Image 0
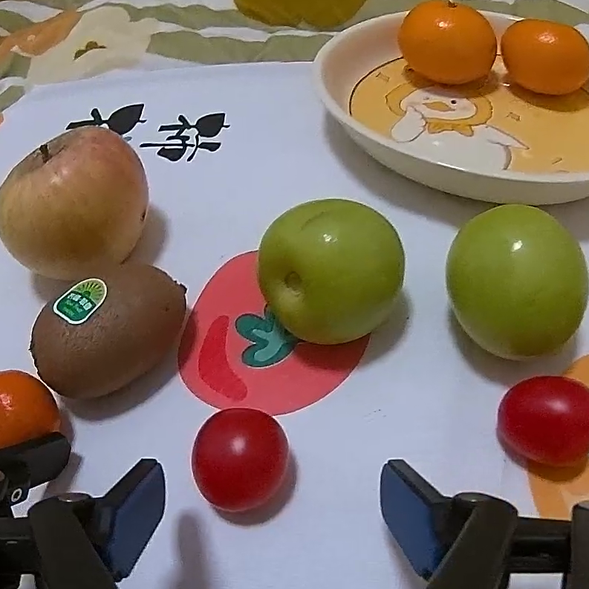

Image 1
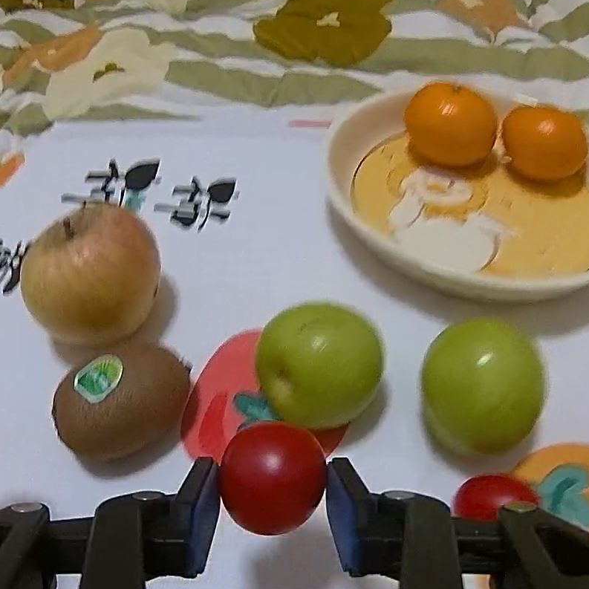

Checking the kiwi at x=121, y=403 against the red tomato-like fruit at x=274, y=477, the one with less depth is the red tomato-like fruit.
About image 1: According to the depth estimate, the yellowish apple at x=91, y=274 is 23.9 centimetres from the camera.
